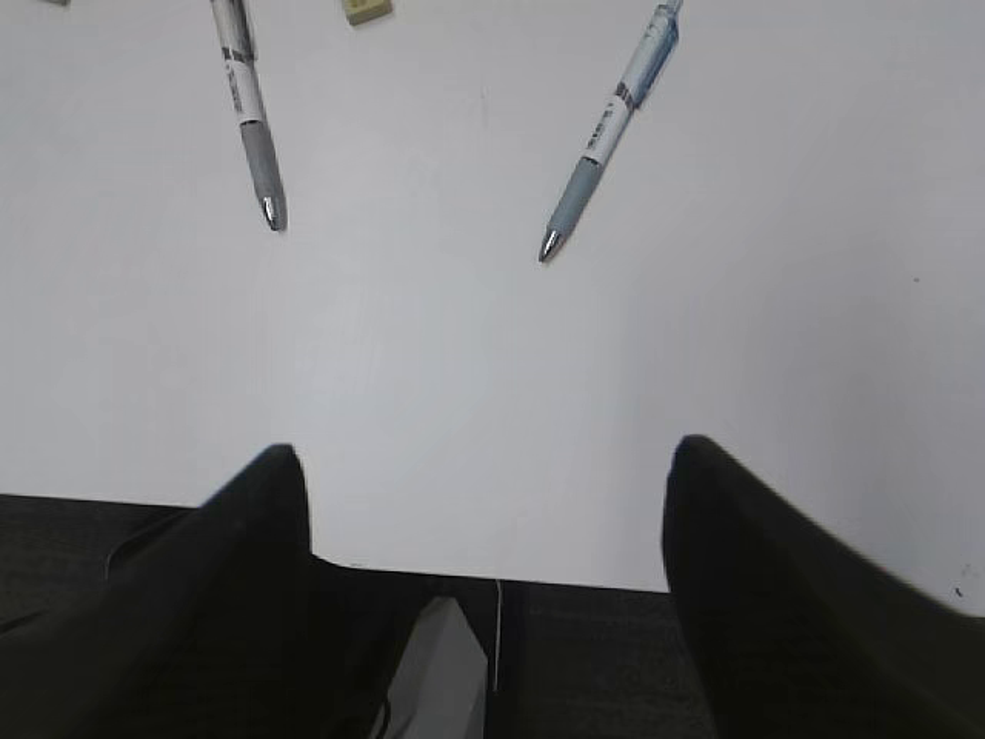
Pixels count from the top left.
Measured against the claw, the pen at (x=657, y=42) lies right.
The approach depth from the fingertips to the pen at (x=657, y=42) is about 28.5 centimeters.
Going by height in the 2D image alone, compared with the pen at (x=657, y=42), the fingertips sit lower.
